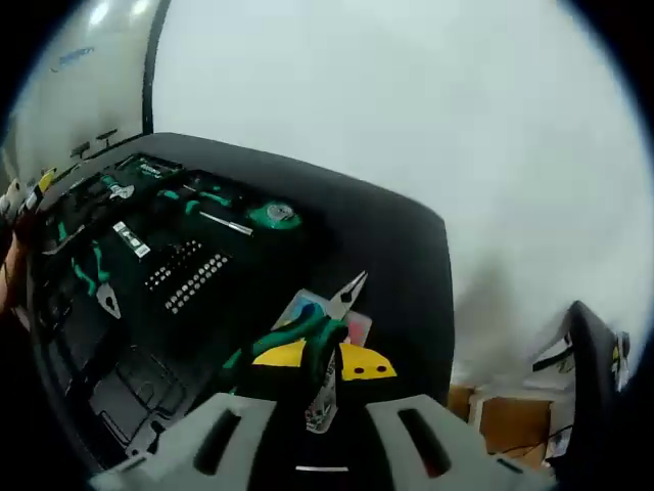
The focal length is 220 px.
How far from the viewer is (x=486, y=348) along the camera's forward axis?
0.61m

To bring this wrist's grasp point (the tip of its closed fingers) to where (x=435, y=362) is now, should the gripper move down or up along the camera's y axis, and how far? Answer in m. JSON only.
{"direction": "down", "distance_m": 0.060}

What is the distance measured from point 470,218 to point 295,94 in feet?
1.73

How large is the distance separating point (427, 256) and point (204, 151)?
555 mm

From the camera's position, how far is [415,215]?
0.40 m

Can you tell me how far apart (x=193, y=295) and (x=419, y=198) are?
0.49 m

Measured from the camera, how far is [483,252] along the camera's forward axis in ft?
1.52

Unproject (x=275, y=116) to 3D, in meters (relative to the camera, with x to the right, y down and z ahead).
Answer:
(-0.131, -0.342, 0.493)

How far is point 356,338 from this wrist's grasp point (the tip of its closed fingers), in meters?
0.05

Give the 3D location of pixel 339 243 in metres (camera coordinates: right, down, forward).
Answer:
(0.018, -0.001, 0.262)

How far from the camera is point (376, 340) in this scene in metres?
0.17

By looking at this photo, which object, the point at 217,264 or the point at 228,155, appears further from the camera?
the point at 228,155

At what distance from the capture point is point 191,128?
0.61 meters

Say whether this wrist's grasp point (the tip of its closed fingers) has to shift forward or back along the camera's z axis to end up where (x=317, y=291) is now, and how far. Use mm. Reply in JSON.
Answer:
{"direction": "forward", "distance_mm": 69}

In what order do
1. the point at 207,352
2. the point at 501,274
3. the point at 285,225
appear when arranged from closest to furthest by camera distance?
the point at 207,352 < the point at 285,225 < the point at 501,274

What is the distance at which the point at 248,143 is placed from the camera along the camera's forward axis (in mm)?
571

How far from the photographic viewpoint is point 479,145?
34.1cm

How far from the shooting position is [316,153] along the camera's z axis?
0.52 metres

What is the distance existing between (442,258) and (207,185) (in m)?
0.39

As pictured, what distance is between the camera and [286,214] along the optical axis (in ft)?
0.84

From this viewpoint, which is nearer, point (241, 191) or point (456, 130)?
point (241, 191)

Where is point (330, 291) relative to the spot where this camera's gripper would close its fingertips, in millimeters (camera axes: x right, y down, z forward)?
(-6, -12, 73)

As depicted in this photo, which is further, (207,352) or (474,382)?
(474,382)

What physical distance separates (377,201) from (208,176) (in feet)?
1.02

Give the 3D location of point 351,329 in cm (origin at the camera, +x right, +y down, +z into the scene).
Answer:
(2.2, 7.2, 17.2)

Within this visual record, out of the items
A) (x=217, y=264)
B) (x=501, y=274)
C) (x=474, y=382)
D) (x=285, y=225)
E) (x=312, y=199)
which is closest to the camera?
(x=217, y=264)

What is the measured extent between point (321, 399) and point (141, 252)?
226mm
